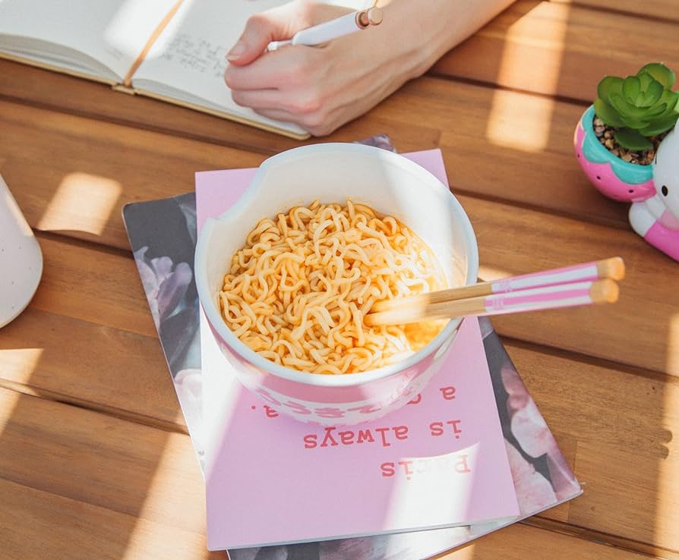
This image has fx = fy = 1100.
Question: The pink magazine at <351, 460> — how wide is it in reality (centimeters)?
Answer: 16.6 cm.

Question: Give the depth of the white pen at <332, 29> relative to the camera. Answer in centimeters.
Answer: 65.0 cm.

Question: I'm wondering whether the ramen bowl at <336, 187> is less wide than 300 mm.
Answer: Yes.

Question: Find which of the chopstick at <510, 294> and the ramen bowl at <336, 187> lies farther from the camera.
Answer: The ramen bowl.

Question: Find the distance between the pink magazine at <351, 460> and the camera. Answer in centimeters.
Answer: 57.9 cm.

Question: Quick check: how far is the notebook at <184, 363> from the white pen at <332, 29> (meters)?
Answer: 0.215 m.

